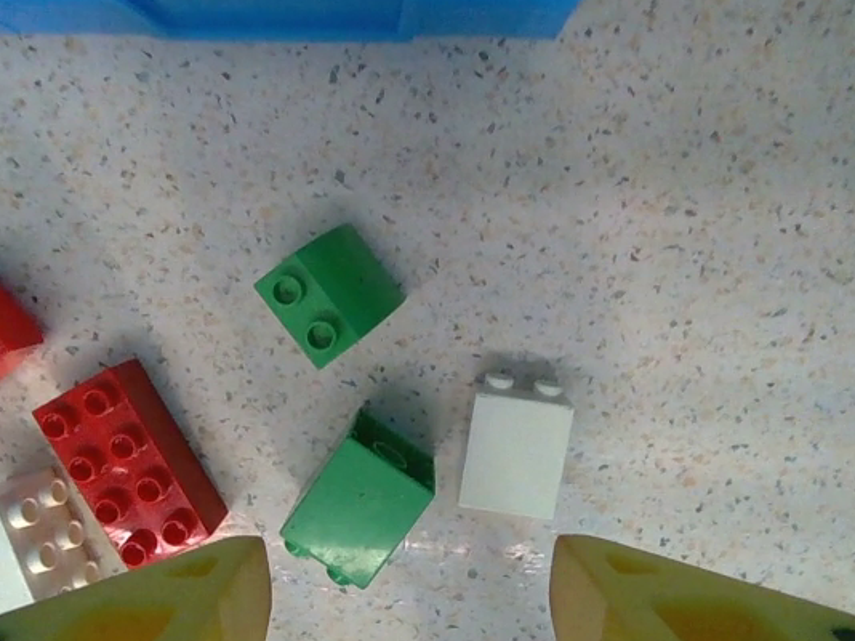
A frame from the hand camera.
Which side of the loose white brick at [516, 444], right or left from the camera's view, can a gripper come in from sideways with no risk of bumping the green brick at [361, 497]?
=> right
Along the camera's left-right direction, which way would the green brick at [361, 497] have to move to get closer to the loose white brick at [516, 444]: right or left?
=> right
